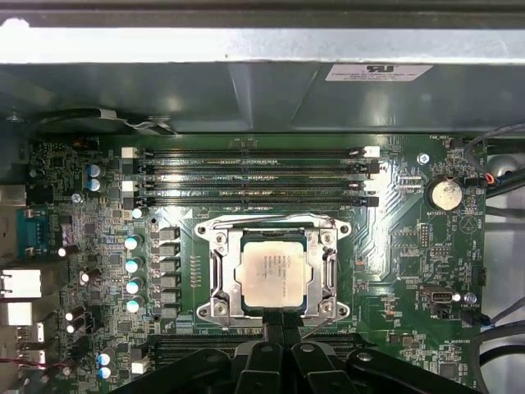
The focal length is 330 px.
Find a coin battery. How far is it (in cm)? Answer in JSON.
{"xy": [446, 194], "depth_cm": 21.2}
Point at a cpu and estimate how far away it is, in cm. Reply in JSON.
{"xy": [274, 276], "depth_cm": 21.2}
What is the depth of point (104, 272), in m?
0.219
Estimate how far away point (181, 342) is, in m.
0.218
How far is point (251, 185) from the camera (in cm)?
21.5
